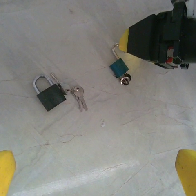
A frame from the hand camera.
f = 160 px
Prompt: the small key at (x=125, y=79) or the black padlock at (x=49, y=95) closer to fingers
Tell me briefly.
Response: The black padlock, it's closer.

